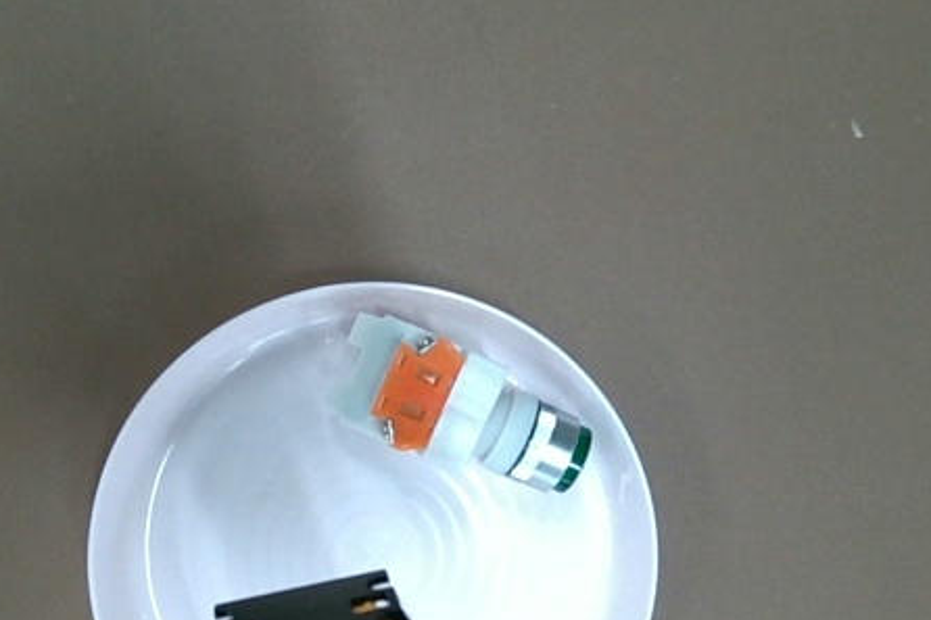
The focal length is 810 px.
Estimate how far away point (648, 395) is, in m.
0.277
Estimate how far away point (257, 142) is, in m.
0.263
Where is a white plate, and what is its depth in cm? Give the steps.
Location: (239, 491)
Opposite edges: (94, 507), (655, 534)
Size in pixels = √((655 − 94)² + (534 − 507)²) = 562 px
Physical size ≈ 18.3 cm
Distance from the camera = focal length × physical size / size in pixels = 810 × 18.3 / 562 = 26.4 cm
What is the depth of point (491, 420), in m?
0.250
